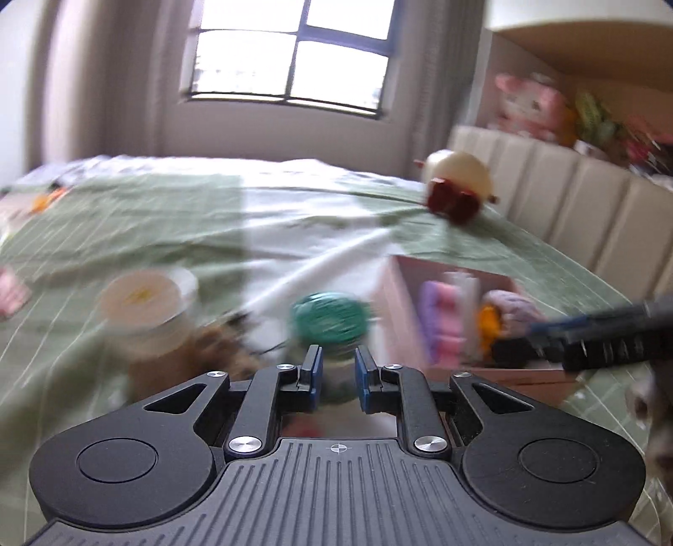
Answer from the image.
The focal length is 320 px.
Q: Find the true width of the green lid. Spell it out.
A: six centimetres
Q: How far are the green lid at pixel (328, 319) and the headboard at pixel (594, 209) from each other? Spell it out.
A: eighty centimetres
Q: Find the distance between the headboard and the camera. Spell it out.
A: sixty-one centimetres
